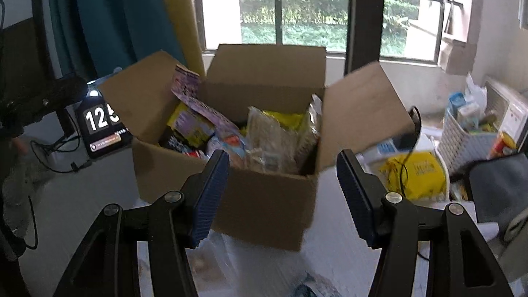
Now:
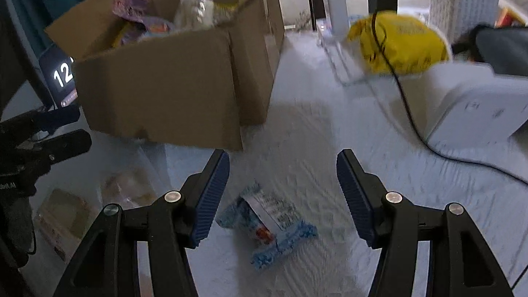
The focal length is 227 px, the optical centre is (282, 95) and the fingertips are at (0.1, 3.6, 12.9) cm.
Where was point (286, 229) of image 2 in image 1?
out of view
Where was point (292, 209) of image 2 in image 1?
[335, 291]
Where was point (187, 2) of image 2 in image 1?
[259, 120]
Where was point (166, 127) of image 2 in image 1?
[234, 225]
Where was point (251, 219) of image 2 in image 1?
out of view
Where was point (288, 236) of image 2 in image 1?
out of view
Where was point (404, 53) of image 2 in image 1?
[417, 193]
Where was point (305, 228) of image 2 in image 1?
out of view
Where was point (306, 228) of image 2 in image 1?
out of view
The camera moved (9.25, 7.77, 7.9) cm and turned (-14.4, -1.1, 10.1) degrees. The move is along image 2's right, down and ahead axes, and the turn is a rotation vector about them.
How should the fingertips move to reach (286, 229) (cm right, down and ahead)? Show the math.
In image 1: out of view, so can't triangulate
Depth by eye ~ 13.5 cm
Right of the camera ~ 0.3 cm
Down from the camera ~ 9.2 cm
Offset = (right, down, depth) - fingertips = (0.3, 9.2, 13.5) - (0.1, 3.6, 12.9) = (0.2, 5.6, 0.6) cm
If I closed now, would that point be between the fingertips? no
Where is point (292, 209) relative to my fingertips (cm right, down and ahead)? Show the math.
In image 1: (335, 291)
Lens distortion: too large to triangulate
Depth by eye ~ 15.0 cm
Right of the camera ~ 0.7 cm
Down from the camera ~ 8.4 cm
Offset = (right, down, depth) - fingertips = (0.7, 8.4, 15.0) - (0.1, 3.6, 12.9) = (0.6, 4.8, 2.1) cm
If I closed now, would that point be between the fingertips? no
